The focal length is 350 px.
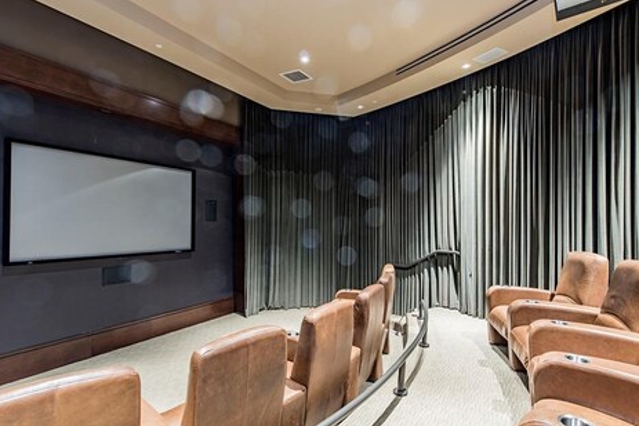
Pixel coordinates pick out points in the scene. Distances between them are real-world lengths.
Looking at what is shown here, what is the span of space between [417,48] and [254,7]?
1873mm

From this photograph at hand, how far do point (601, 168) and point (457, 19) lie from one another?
76.9 inches

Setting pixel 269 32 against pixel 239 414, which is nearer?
pixel 239 414

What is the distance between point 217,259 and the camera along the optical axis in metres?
5.28

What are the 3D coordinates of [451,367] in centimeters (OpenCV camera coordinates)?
(106, 123, 263)

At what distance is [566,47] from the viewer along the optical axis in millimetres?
3322

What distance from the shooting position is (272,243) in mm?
5823

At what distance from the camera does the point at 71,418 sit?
2.95 feet

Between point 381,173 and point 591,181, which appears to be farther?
point 381,173

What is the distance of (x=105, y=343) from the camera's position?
149 inches

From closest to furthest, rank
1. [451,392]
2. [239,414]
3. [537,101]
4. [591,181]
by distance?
[239,414]
[451,392]
[591,181]
[537,101]

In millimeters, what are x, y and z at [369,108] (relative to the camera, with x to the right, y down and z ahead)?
(854, -1730, 5789)

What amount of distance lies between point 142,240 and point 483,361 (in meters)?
3.85

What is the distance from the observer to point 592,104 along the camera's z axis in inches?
120

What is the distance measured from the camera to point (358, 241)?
20.3ft

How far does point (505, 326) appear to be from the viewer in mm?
2730

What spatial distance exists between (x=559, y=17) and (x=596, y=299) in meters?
2.08

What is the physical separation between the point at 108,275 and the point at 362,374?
302 centimetres

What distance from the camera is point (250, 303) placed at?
212 inches

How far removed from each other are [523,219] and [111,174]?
451 cm

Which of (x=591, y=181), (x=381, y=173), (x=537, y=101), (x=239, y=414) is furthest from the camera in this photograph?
(x=381, y=173)

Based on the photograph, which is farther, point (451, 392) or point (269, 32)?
point (269, 32)

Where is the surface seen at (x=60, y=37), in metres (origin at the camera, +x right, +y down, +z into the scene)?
(-2.39, -1.61, 3.44)
